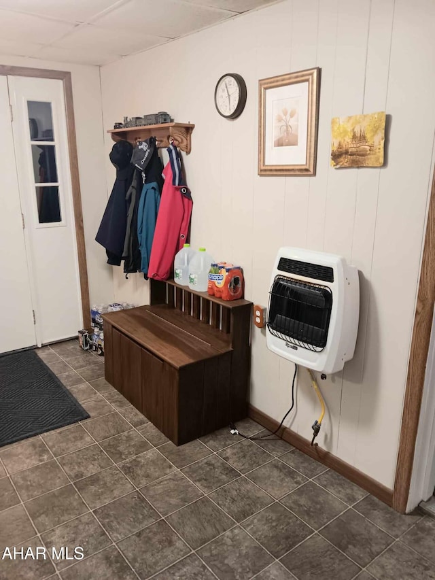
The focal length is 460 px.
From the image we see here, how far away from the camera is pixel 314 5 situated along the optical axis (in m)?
2.10

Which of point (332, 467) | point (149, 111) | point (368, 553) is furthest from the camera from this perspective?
point (149, 111)

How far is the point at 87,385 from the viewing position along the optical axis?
3342 mm

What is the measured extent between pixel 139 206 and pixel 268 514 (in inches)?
86.7

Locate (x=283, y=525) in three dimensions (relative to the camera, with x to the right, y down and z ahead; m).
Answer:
(0.29, 1.04, 2.05)

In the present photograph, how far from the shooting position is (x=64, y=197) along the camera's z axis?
3.89m

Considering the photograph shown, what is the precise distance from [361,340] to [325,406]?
45 cm

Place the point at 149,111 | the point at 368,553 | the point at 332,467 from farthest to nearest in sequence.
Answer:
1. the point at 149,111
2. the point at 332,467
3. the point at 368,553

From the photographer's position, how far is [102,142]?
3.97 m

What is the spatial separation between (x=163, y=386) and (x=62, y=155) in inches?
87.8

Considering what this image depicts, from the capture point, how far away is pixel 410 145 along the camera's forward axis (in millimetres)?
1844

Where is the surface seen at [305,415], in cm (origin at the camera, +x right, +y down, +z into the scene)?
(48, 68, 254)

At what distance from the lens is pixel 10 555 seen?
189 cm

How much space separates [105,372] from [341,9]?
268 cm

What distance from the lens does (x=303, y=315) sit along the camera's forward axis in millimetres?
2199

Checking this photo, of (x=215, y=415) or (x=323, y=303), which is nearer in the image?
(x=323, y=303)

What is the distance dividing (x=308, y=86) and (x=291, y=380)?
1517 mm

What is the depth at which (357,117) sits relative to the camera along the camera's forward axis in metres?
1.99

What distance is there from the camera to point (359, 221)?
2084 mm

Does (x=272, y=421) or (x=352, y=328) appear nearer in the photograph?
(x=352, y=328)

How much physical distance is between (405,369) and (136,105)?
2696mm

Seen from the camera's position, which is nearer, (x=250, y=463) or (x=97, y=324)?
(x=250, y=463)

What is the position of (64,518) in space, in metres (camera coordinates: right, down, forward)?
(-0.69, 1.03, 2.09)
